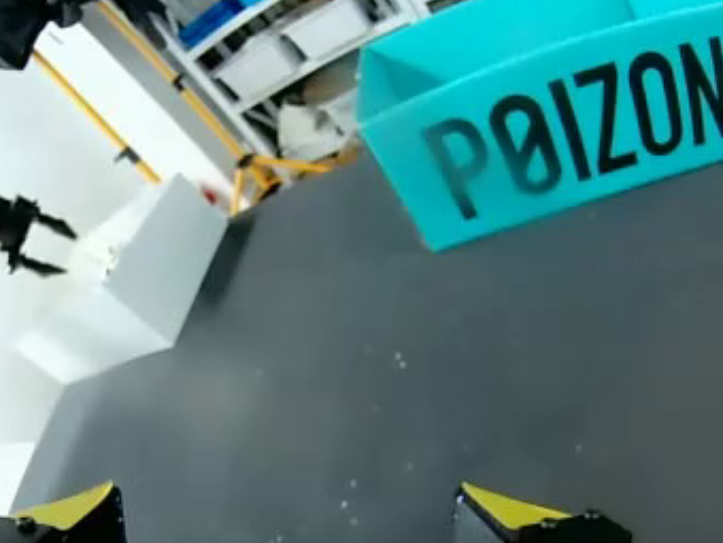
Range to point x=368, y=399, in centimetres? 36.7 centimetres.
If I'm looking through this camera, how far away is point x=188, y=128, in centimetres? 227.5 centimetres.
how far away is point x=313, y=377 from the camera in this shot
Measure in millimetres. 418 millimetres.
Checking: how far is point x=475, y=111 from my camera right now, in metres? 0.349 metres.
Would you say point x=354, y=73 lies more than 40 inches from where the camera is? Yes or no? Yes.
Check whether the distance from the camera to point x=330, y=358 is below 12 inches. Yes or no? No.
